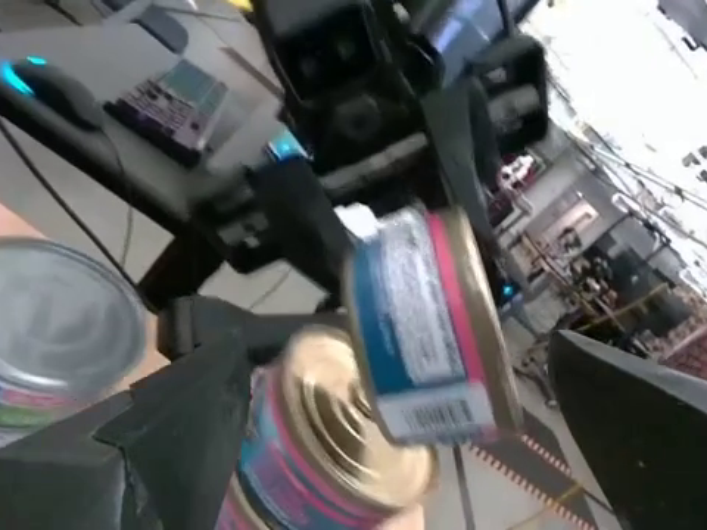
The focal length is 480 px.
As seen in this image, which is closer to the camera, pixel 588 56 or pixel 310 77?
pixel 310 77

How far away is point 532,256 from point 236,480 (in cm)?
436.6

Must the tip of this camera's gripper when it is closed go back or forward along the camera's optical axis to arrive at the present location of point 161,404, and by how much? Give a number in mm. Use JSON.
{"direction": "back", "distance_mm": 40}

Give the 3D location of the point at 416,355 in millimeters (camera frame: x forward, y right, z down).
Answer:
(143, 19, 27)

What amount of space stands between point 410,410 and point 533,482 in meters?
3.057

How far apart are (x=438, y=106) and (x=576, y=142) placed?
4.344 meters

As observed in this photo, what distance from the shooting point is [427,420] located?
0.147 meters

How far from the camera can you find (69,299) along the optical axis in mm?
221

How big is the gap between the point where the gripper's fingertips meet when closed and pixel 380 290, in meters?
0.043

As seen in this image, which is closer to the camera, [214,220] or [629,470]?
[629,470]

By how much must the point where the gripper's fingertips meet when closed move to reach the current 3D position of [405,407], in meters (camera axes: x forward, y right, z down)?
(0.038, 0.003, 0.025)

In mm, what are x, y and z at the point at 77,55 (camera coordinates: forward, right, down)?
(742, -427, -325)

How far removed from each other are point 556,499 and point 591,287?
1.936m

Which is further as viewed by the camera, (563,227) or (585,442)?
(563,227)

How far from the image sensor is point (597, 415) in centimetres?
8.8

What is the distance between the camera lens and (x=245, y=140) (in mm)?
830

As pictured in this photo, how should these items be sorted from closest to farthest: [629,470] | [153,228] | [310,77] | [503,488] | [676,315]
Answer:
[629,470], [310,77], [153,228], [503,488], [676,315]

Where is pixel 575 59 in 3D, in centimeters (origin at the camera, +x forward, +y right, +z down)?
(372.7, 176.6, -163.4)

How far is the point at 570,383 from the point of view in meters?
0.097

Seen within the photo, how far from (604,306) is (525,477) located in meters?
1.869

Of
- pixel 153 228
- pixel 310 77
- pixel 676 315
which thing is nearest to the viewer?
pixel 310 77

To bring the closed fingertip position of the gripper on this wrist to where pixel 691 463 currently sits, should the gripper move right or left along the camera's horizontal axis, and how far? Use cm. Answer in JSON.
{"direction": "right", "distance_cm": 3.6}

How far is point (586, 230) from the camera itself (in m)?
4.053

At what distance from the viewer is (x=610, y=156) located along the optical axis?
3.909 metres

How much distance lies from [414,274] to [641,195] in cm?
441.4

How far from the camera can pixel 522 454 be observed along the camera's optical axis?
2.893 meters

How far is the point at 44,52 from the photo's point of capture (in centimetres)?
68.3
